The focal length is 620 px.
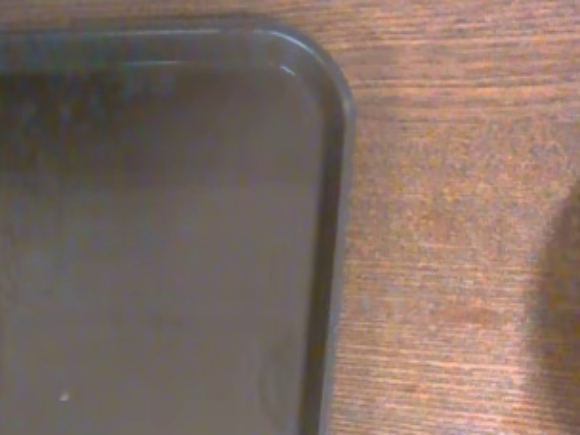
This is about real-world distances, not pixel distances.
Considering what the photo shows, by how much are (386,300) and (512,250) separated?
0.053 m

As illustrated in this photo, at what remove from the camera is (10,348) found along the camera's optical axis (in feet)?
0.920

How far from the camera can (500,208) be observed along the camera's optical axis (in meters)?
0.264

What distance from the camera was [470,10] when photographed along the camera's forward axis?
11.00 inches

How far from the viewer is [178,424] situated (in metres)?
0.265

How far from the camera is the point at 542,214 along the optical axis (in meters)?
0.262

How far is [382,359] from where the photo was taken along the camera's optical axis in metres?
0.260

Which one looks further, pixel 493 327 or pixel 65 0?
pixel 65 0

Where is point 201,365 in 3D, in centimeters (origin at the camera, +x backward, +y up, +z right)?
(-26.8, -6.5, -3.9)

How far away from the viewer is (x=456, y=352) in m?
0.257

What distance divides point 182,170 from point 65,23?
0.102 meters

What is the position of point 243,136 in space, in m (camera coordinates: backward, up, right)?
(-0.282, 0.036, -0.022)

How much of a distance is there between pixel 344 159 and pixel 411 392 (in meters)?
0.100

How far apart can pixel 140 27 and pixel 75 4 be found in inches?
1.71

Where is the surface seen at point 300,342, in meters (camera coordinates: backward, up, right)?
(-0.264, -0.053, 0.004)

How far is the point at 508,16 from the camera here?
0.277m

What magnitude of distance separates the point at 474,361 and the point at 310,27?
6.30 inches

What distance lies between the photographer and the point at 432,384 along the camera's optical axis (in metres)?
0.256

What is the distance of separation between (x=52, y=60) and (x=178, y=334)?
152 millimetres
